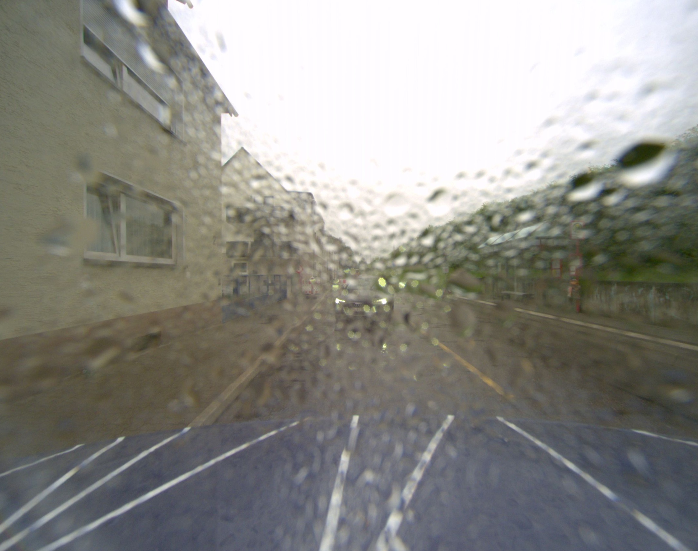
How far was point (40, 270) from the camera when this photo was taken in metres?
3.57

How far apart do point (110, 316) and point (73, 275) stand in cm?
89

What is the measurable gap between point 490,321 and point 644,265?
18.4ft

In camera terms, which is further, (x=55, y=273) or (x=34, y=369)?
(x=55, y=273)

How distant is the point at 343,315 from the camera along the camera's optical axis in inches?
323

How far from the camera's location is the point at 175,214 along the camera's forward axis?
6.48 meters

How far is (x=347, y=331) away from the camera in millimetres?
8008

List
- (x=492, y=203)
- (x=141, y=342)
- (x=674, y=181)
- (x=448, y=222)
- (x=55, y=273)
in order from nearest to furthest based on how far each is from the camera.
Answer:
(x=55, y=273) < (x=141, y=342) < (x=674, y=181) < (x=492, y=203) < (x=448, y=222)

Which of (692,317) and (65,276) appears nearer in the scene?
(65,276)

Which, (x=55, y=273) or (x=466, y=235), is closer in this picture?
(x=55, y=273)

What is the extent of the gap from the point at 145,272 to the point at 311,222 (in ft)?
65.6

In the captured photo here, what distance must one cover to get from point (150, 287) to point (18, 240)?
2.23 meters

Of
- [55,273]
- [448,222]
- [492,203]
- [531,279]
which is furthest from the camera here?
[448,222]

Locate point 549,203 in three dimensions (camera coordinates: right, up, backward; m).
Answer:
(9.37, 3.33, -12.81)

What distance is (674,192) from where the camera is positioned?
7804mm

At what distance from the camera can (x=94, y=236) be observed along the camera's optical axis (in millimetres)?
4940

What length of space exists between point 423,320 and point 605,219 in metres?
7.96

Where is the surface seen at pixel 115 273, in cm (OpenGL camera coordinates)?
(-372, 4, -460)

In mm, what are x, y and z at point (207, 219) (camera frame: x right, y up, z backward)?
(-3823, 1511, -7766)

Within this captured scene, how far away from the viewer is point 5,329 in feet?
10.5

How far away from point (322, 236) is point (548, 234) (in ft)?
83.9

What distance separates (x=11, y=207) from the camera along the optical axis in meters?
3.27

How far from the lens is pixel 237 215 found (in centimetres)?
2351
